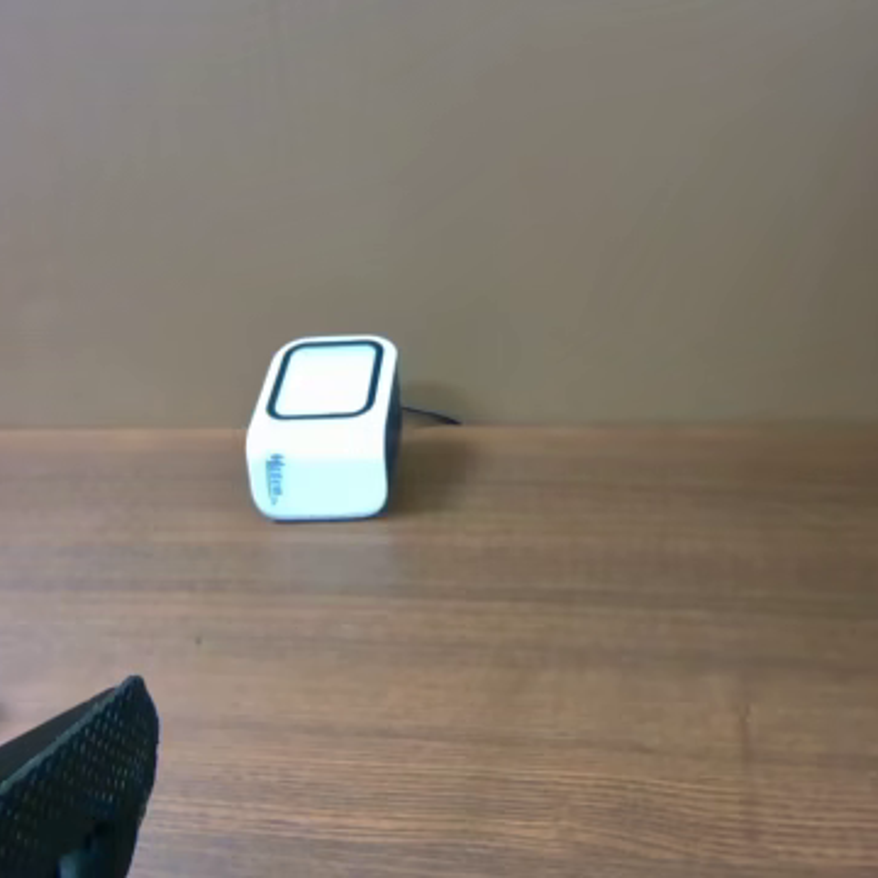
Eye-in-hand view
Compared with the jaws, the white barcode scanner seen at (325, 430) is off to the left.
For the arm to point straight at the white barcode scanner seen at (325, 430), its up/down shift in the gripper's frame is 13.5 centimeters down.
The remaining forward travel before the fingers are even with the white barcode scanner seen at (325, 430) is 38.9 centimeters.
